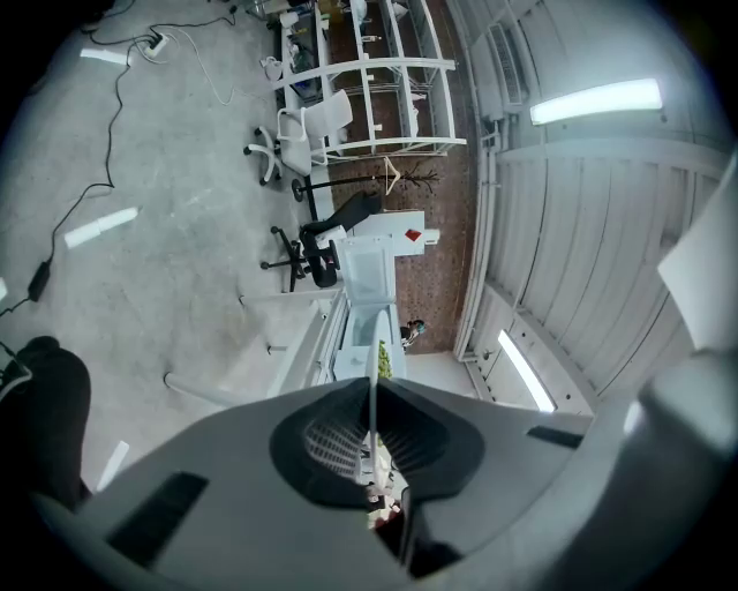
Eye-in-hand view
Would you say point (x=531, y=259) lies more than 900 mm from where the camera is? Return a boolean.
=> true
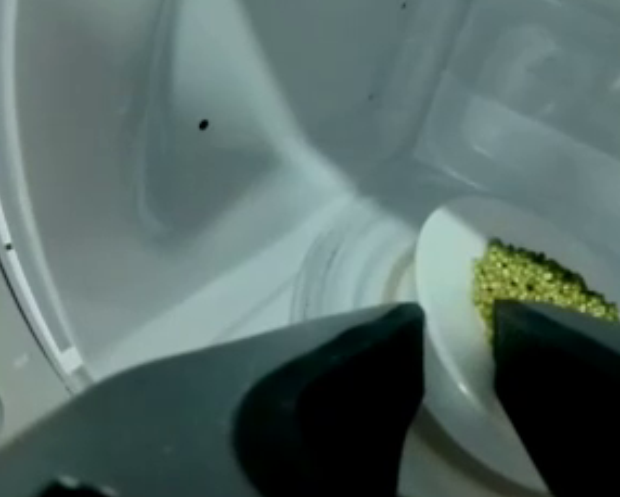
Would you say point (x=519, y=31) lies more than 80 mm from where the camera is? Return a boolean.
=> true
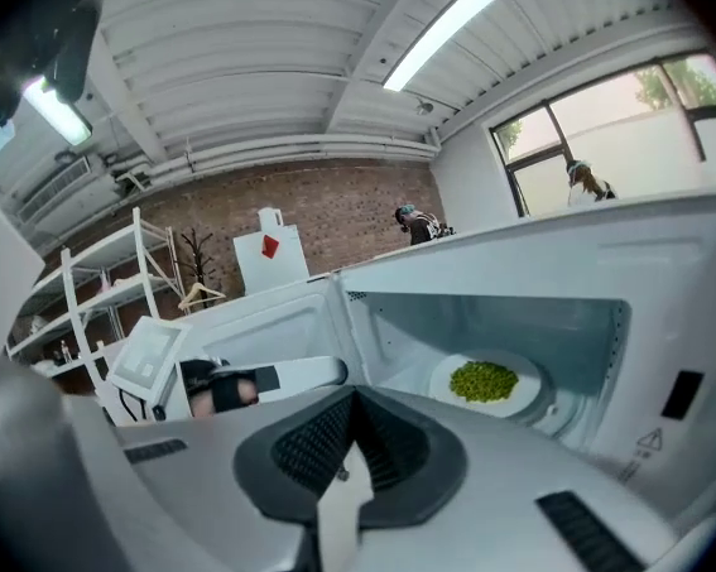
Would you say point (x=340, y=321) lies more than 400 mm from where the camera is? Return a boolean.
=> false
